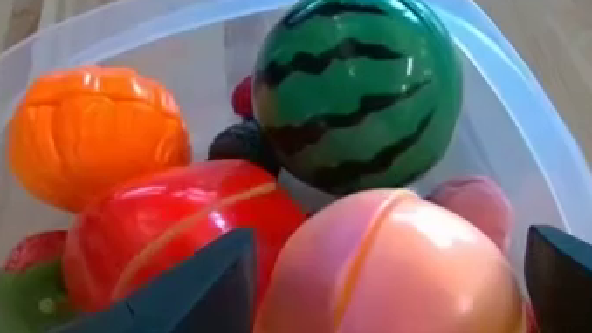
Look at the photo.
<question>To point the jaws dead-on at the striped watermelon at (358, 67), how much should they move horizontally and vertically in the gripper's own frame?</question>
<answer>left by 0.01 metres, up by 0.03 metres</answer>
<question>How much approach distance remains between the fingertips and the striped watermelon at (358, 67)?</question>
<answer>0.04 metres</answer>
